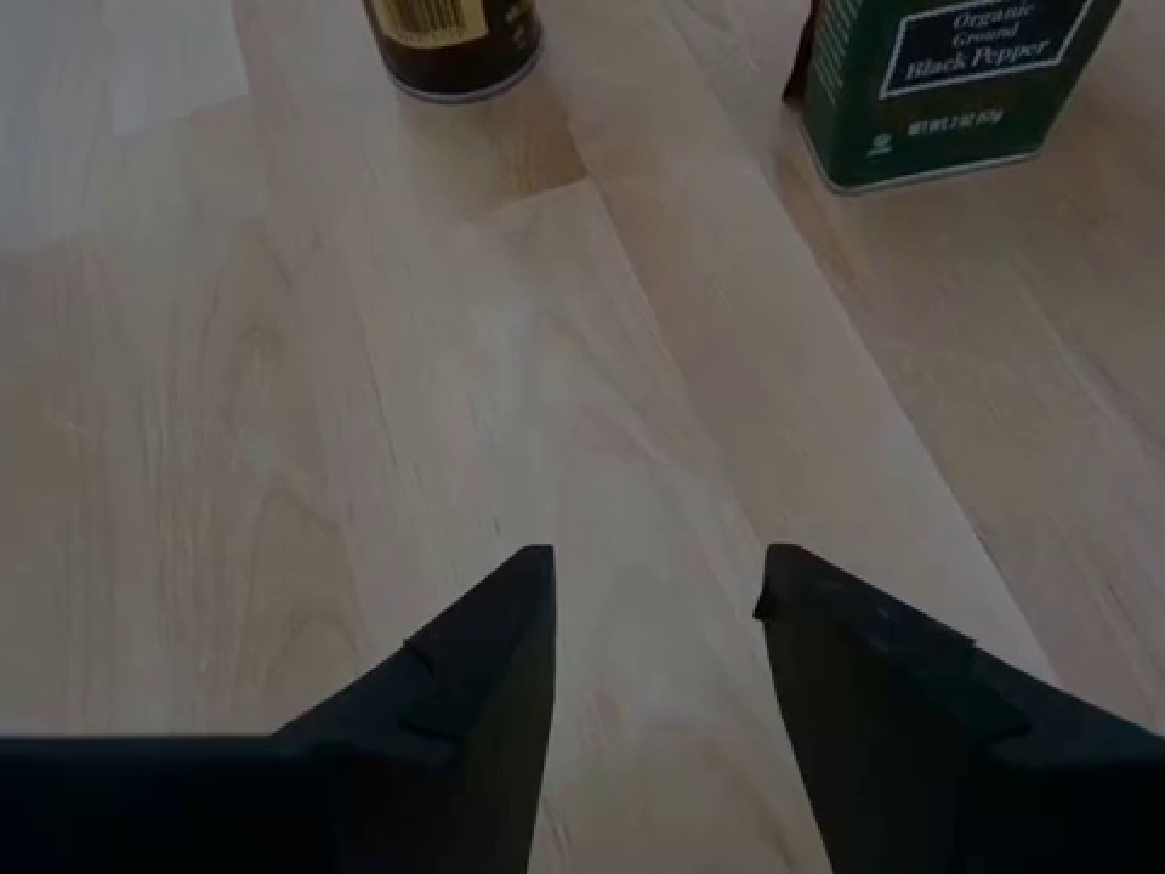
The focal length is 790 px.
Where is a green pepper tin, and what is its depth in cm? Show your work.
Position in the image: (962, 88)
Opposite edges: (787, 97), (1066, 97)
Size in the image = 1066 − 787 = 279 px
Actual size ≈ 6.9 cm
Distance = focal length × actual size ÷ size in the image = 790 × 6.9 ÷ 279 = 19.5 cm
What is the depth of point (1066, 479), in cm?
16.8
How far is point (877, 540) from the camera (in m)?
0.166
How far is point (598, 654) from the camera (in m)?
0.162
